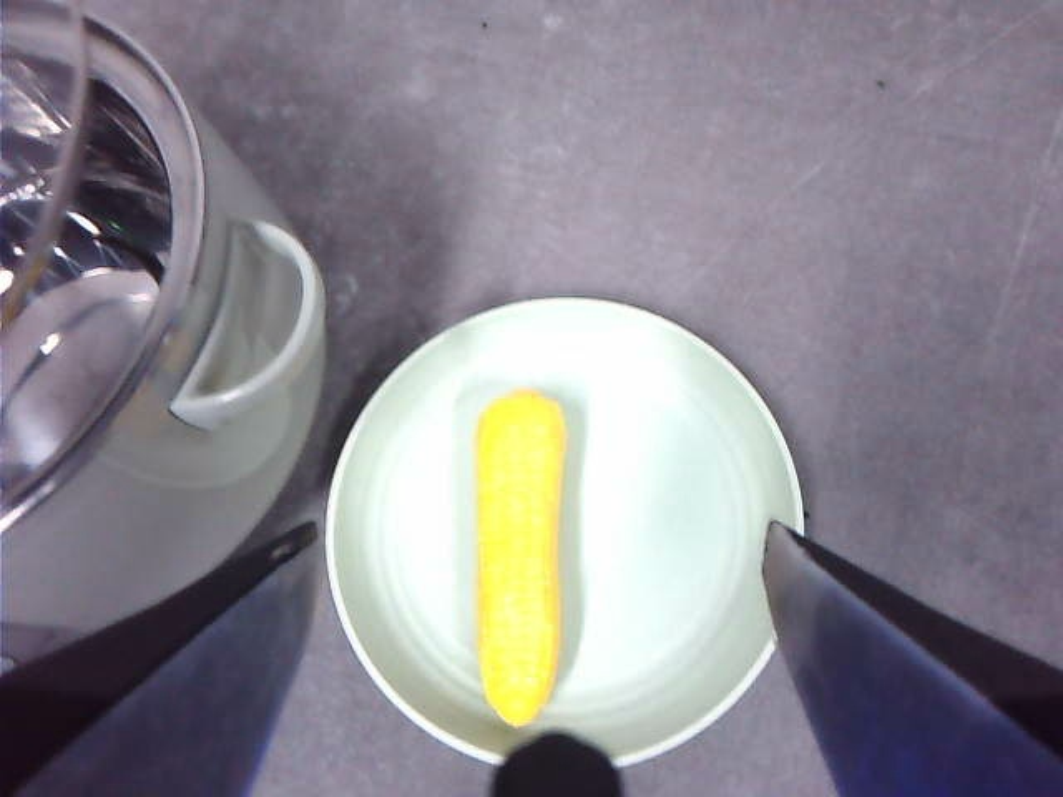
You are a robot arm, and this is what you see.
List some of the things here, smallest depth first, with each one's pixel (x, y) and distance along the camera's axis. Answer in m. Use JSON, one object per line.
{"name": "metal pot", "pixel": [140, 445], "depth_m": 0.239}
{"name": "light green plate", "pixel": [678, 470], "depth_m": 0.344}

